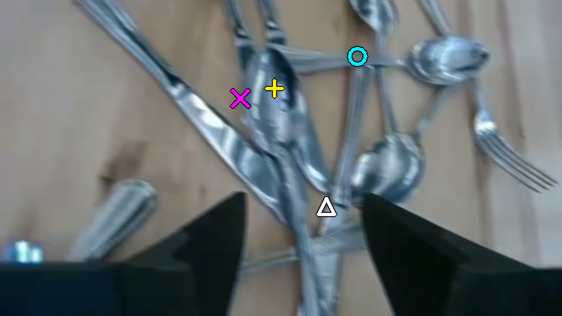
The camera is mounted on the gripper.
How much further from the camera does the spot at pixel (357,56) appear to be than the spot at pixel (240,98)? The spot at pixel (357,56) is 35 millimetres farther back.
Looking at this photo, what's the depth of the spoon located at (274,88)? 161 millimetres from the camera.
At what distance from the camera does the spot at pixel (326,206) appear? Around 174 millimetres.
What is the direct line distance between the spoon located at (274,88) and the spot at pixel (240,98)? Close to 26 millimetres.
